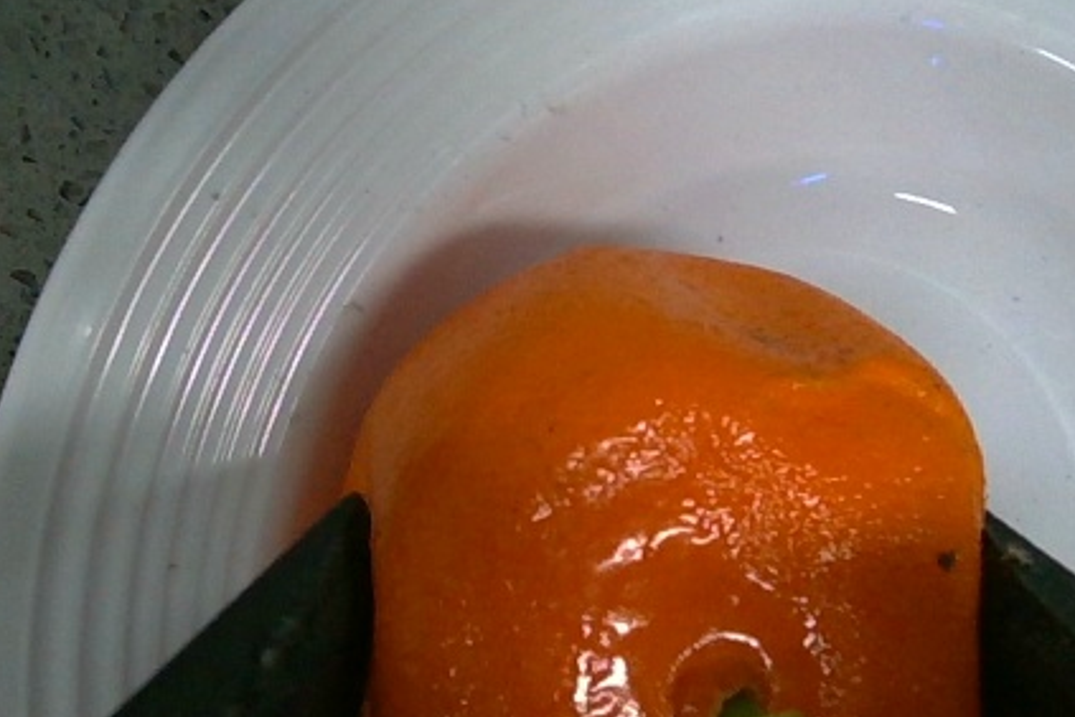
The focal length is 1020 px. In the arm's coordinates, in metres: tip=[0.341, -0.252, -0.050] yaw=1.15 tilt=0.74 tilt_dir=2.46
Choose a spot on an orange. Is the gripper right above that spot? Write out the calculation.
Orange: pixel (677, 499)
Spot straight below the gripper: (658, 534)
Offset right in the image ≈ -0.005 m
Offset up in the image ≈ 0.003 m
Image right, in the arm's axes = (cos(yaw), sin(yaw)) = (cos(1.15), sin(1.15)) = (0.408, 0.913)
Image up, in the arm's axes = (-sin(yaw), cos(yaw)) = (-0.913, 0.408)
Move = offset right × image right + offset up × image up = -0.005 × (0.408, 0.913) + 0.003 × (-0.913, 0.408) = (-0.005, -0.003) m
New position = tip + move = (0.341, -0.252) + (-0.005, -0.003) = (0.336, -0.255) m
Distance to move = √((-0.005)² + (-0.003)²) = 0.006 m
Lined up (within 0.02 m)? 0.006 < 0.02, so yes
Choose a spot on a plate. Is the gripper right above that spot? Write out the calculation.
Plate: pixel (903, 36)
Spot straight below the gripper: (658, 534)
Offset right in the image ≈ 0.040 m
Offset up in the image ≈ 0.067 m
Image right, in the arm's axes = (cos(yaw), sin(yaw)) = (cos(1.15), sin(1.15)) = (0.408, 0.913)
Image up, in the arm's axes = (-sin(yaw), cos(yaw)) = (-0.913, 0.408)
Move = offset right × image right + offset up × image up = 0.040 × (0.408, 0.913) + 0.067 × (-0.913, 0.408) = (-0.045, 0.064) m
New position = tip + move = (0.341, -0.252) + (-0.045, 0.064) = (0.296, -0.188) m
Distance to move = √((-0.045)² + 0.064²) = 0.078 m
Lined up (within 0.02 m)? 0.078 ≥ 0.02, so no
